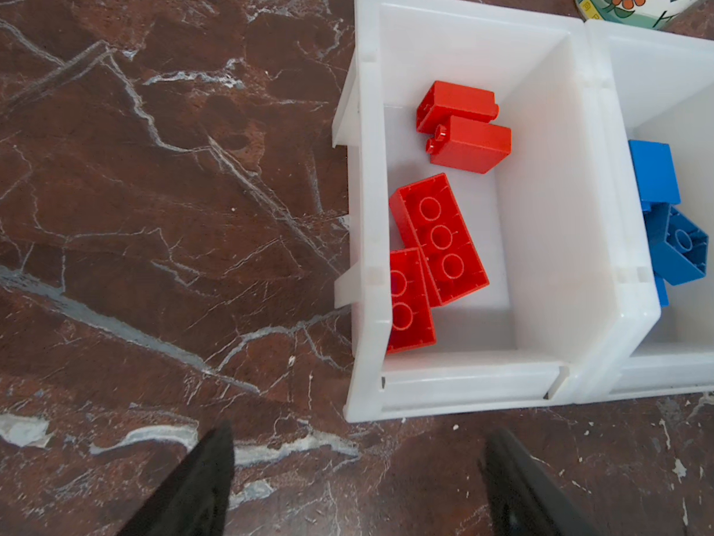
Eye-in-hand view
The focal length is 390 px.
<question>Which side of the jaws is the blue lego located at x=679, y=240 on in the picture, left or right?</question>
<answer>right</answer>
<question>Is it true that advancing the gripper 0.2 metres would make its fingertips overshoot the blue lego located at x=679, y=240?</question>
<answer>yes</answer>
